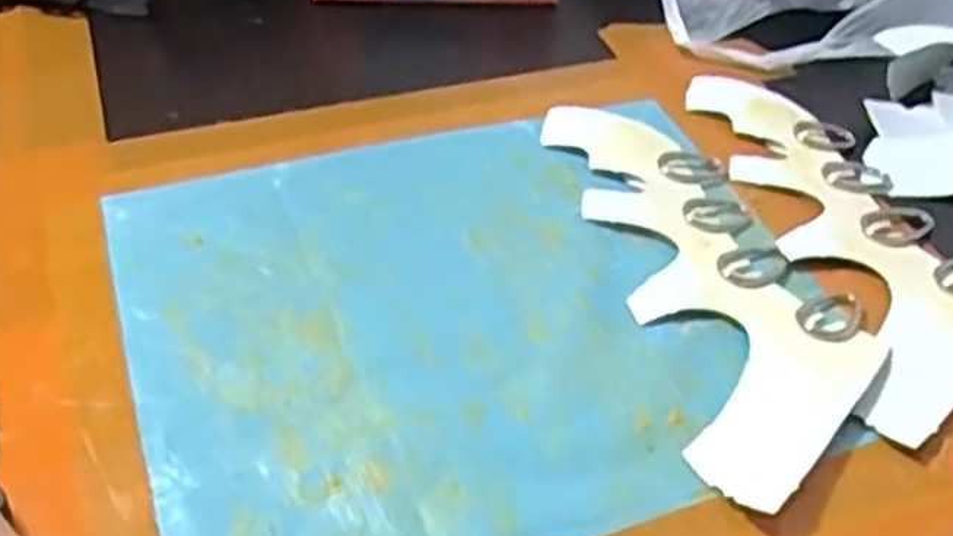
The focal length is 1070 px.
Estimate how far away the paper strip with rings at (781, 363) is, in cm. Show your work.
Edge pixels: (540, 132), (843, 423)
True span ~ 16.1 cm
Span in the image = sqrt((843 - 540)**2 + (423 - 132)**2) = 420 px
Distance = focal length * true span / span in the image = 1070 * 16.1 / 420 = 41.0 cm
